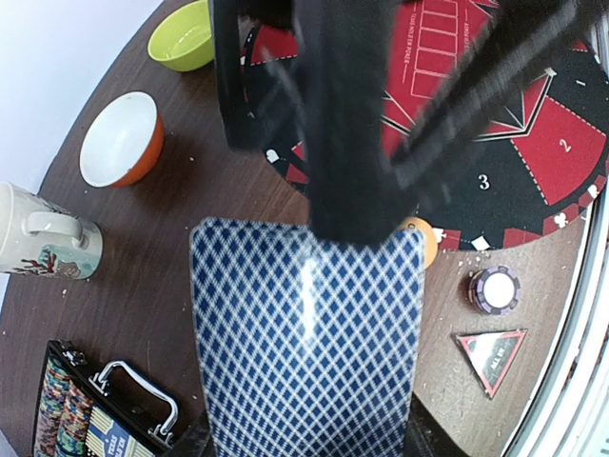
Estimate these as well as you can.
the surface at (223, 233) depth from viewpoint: 7 cm
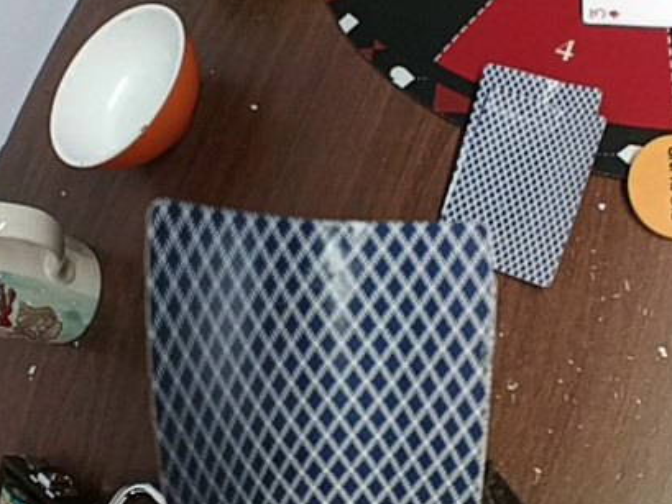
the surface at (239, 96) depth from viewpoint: 34 cm
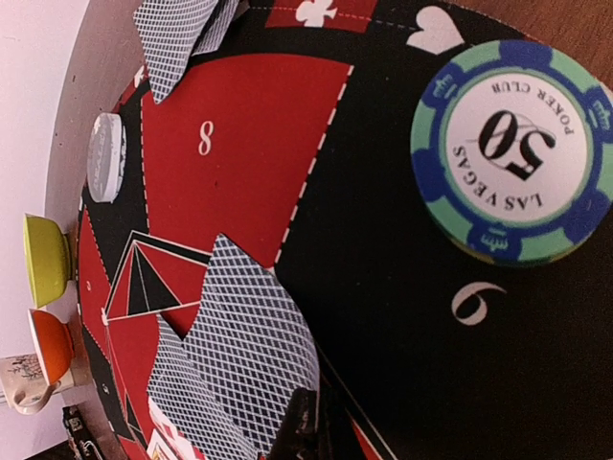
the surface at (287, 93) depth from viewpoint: 10 cm
